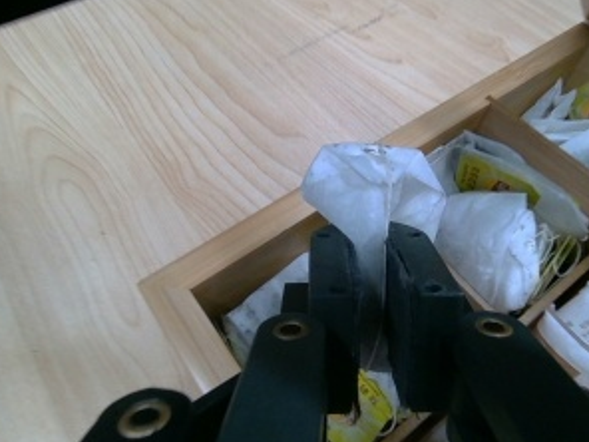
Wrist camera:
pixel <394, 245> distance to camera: 0.090 m
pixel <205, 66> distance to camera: 0.302 m
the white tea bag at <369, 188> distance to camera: 0.096 m
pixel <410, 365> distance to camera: 0.072 m
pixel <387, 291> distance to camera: 0.092 m
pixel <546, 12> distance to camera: 0.324 m
